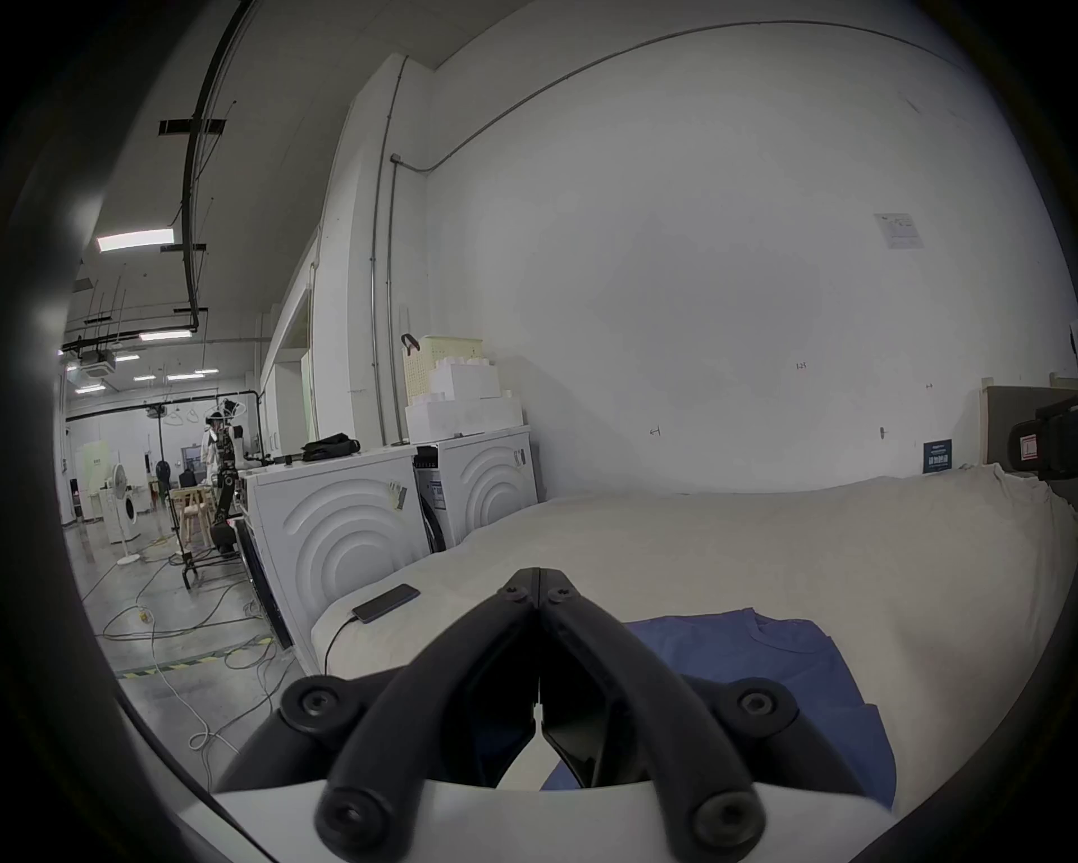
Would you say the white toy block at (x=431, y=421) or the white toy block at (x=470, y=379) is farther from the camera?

the white toy block at (x=470, y=379)

